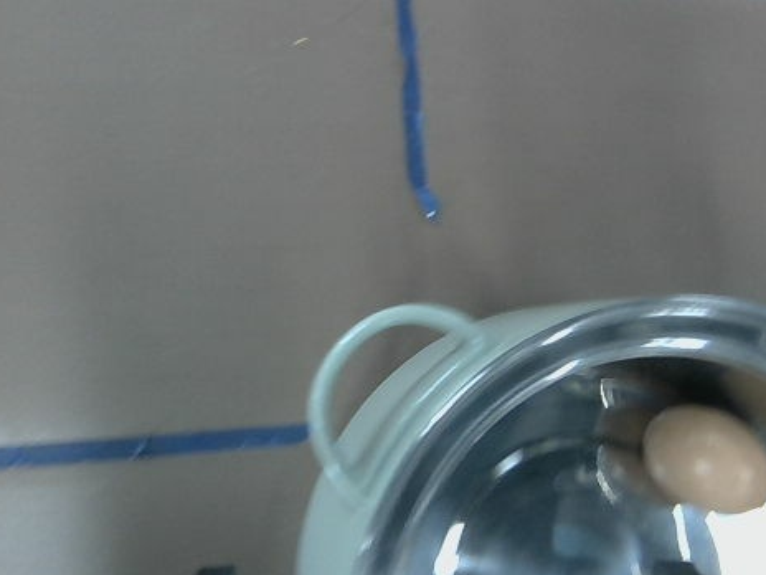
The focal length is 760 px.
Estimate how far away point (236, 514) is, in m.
0.362
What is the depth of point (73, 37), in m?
0.358
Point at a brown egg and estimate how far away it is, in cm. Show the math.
Position in the image: (709, 463)
Edge pixels: (697, 506), (721, 410)
Span in pixels = √((721 - 697)² + (506 - 410)²) = 99 px
True span ≈ 4.2 cm
Distance = focal length · true span / span in pixels = 760 · 4.2 / 99 = 32.2 cm
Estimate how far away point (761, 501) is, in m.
0.316
